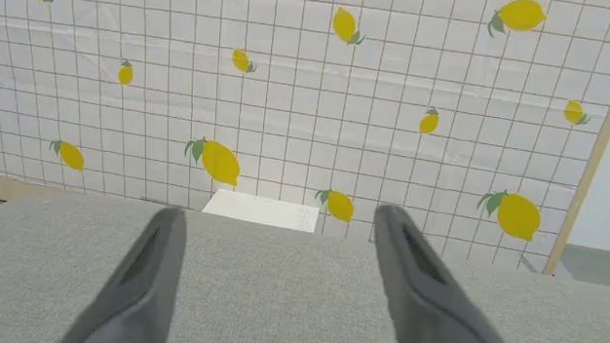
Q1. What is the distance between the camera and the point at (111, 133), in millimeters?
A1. 999 millimeters.

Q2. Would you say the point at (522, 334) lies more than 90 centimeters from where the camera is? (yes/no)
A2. No.

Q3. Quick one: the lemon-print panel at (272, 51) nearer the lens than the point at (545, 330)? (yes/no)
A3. No.

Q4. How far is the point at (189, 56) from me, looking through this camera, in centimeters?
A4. 91.7 centimeters.

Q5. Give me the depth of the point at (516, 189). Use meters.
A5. 0.938 meters.

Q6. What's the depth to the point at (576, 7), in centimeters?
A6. 81.7 centimeters.

